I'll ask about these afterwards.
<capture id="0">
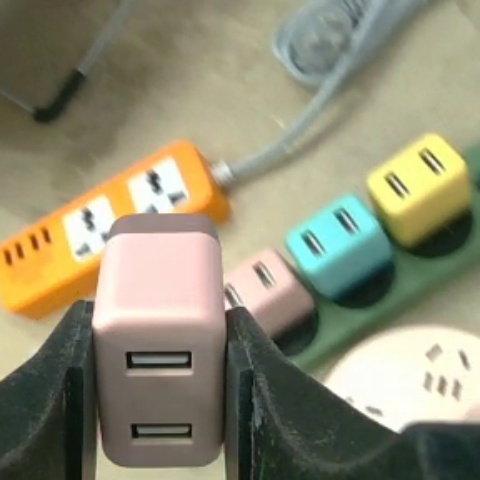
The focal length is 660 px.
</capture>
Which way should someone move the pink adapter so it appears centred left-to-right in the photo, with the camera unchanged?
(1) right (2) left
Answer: 1
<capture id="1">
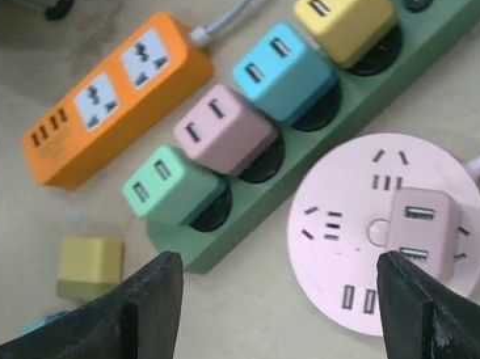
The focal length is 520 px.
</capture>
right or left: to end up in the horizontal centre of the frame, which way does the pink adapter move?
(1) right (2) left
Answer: 2
